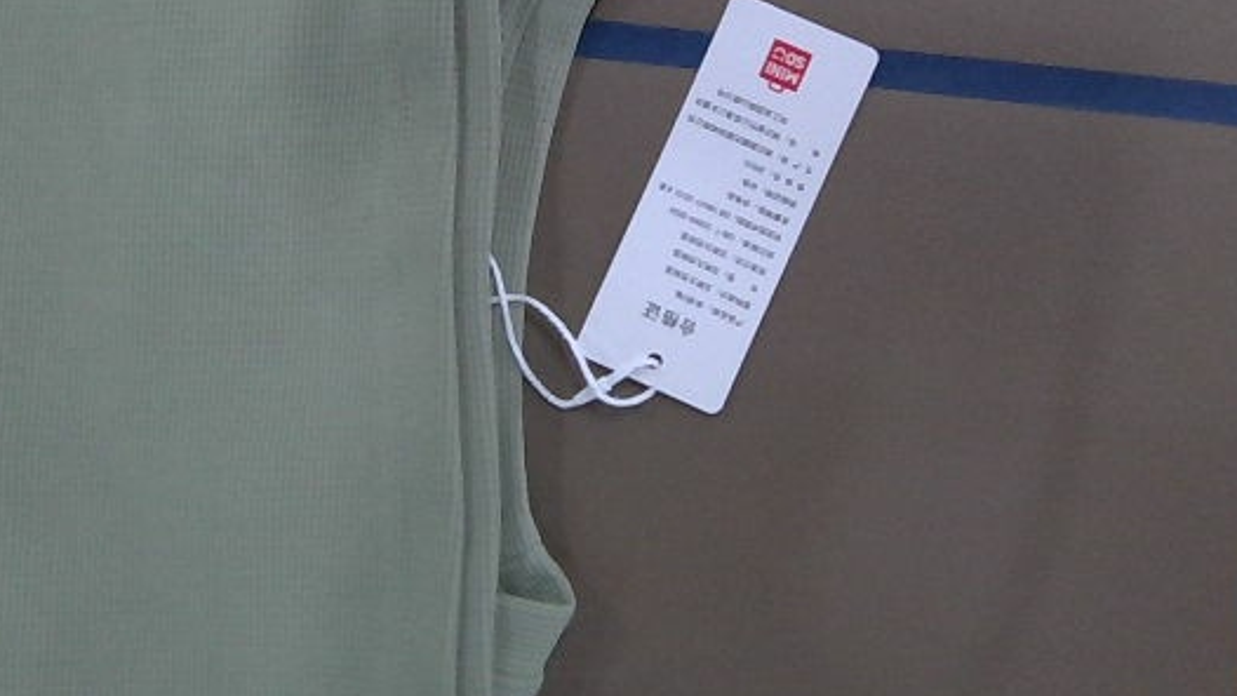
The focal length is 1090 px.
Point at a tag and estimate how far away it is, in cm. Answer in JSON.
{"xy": [779, 85], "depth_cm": 27.2}
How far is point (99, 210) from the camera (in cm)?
27.9
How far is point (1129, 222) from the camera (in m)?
0.27
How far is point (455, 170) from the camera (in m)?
0.27
